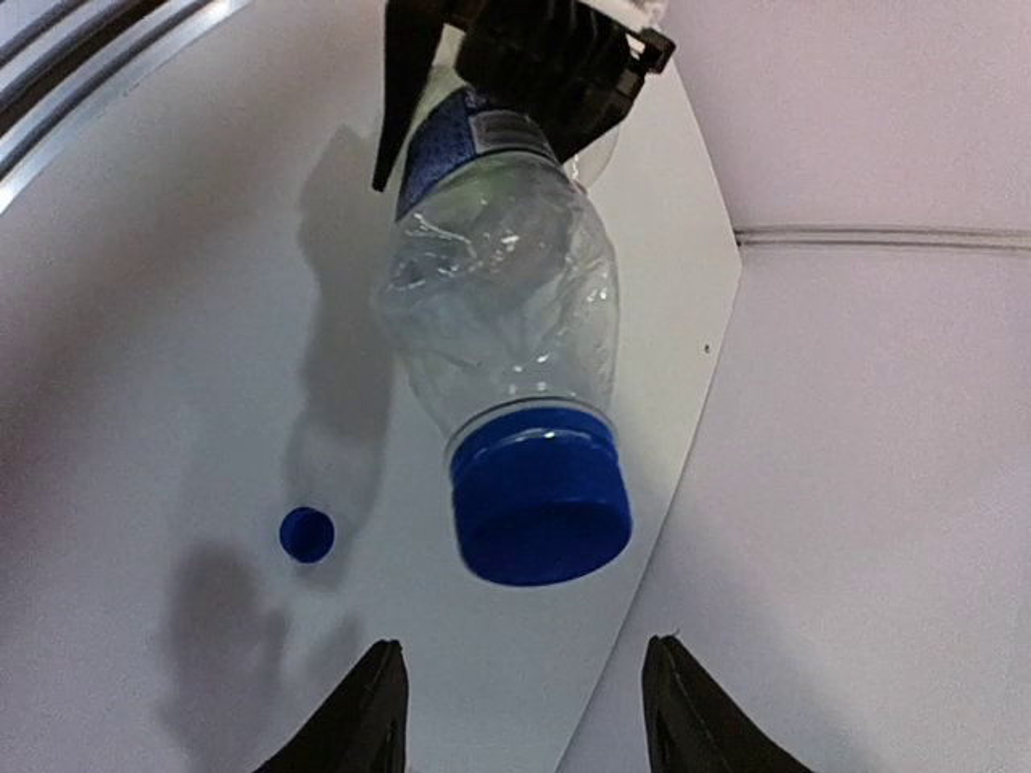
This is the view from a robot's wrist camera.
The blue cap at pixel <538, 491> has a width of 27 mm.
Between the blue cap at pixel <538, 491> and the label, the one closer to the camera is the blue cap.
